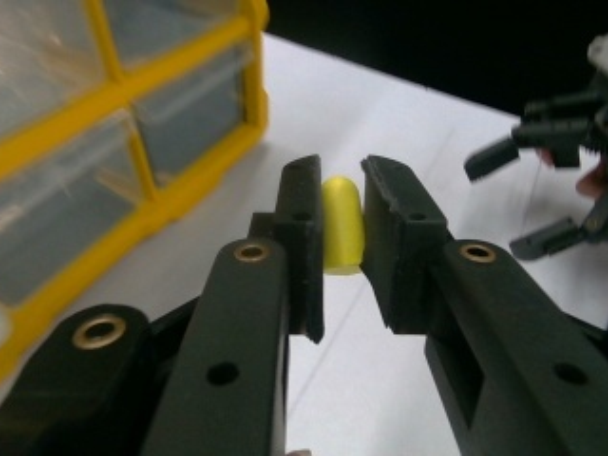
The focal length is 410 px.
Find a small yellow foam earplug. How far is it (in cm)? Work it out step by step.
Location: (339, 192)
Opposite edges: (343, 177), (343, 274)
Size in pixels = 274 - 177 = 97 px
Real size: about 2.3 cm
Distance = focal length * real size / size in pixels = 410 * 2.3 / 97 = 9.7 cm
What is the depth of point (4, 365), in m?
0.231
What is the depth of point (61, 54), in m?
0.203
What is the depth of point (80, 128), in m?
0.220
